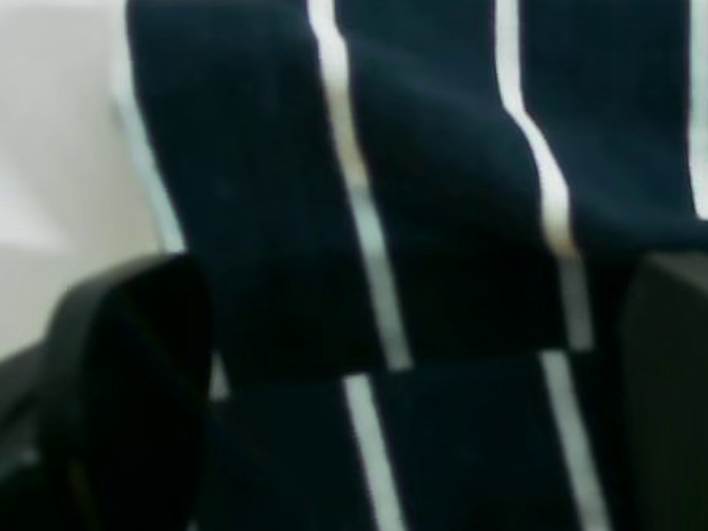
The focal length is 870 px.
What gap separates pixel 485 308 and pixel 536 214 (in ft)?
0.05

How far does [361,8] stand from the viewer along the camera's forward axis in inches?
5.44

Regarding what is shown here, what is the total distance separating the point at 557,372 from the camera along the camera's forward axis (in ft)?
0.36

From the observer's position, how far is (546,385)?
0.11 metres

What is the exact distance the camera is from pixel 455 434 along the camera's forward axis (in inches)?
4.36

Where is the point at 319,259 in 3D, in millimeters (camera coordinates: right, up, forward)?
(-4, 1, 116)

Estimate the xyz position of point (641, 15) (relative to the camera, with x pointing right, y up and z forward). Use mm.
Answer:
(45, 39, 136)

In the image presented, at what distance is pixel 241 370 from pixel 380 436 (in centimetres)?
2.0

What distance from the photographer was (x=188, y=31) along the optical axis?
0.447ft

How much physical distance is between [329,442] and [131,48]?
0.07m

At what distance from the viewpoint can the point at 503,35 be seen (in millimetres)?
137

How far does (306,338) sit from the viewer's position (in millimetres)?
116

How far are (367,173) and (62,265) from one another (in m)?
0.05

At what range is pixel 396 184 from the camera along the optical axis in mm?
115

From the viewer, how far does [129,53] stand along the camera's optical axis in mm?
138

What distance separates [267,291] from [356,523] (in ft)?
0.11

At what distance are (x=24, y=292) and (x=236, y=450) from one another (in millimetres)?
47

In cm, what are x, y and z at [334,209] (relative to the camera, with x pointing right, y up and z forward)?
(-0.2, 0.7, 11.6)
